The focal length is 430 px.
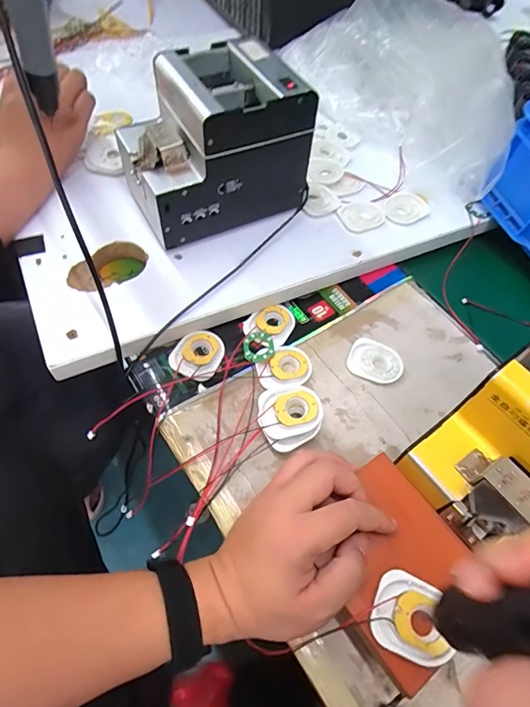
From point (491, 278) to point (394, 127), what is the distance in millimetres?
241

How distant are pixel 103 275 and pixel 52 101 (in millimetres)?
186

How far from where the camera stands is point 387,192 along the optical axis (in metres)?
0.568

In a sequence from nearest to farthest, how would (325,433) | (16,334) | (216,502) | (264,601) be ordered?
(264,601)
(216,502)
(325,433)
(16,334)

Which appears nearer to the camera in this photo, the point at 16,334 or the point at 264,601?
the point at 264,601

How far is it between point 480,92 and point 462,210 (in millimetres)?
140

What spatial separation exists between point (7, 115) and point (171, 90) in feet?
0.603

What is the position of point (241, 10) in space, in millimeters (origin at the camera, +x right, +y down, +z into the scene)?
(-40, -588, 739)

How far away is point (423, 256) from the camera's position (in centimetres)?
56.1

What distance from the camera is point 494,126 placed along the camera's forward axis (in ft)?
1.582

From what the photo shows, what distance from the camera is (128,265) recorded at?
0.516m

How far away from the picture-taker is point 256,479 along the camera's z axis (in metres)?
0.396

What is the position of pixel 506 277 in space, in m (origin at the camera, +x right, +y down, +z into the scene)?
(0.315, -0.100, 0.564)

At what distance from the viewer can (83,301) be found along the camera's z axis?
18.00 inches

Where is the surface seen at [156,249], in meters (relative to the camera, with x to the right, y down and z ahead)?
(-0.165, -0.158, 0.657)

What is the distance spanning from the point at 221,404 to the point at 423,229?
334mm

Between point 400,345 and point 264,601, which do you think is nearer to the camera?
point 264,601

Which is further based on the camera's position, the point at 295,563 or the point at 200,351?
the point at 200,351

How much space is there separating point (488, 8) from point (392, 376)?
0.916 metres

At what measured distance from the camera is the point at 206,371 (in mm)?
440

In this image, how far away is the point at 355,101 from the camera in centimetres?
63.5

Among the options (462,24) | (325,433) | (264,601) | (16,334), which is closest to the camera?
(264,601)

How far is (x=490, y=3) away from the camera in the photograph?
0.887 meters
